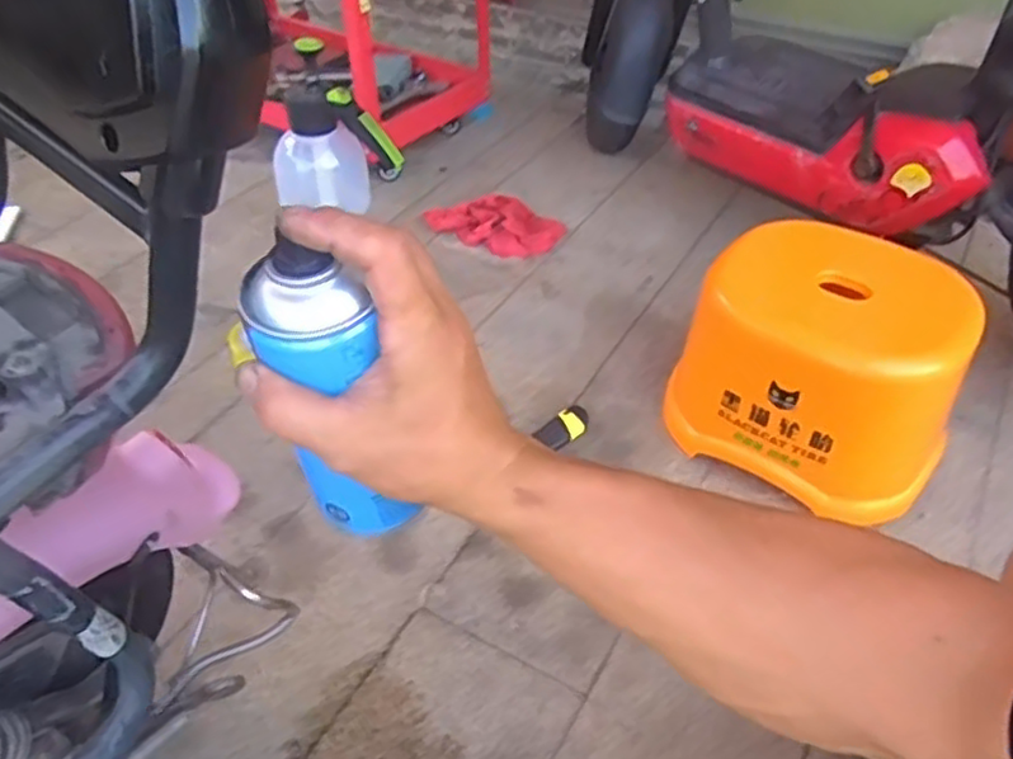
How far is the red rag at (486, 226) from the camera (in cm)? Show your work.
Opposite edges: (433, 208), (549, 251)
Real size: about 20.9 cm
Apparent size = sqrt((549 - 433)^2 + (251 - 208)^2) = 124 px
Focal length: about 810 px
Distance = focal length * real size / apparent size = 810 * 20.9 / 124 = 136.5 cm
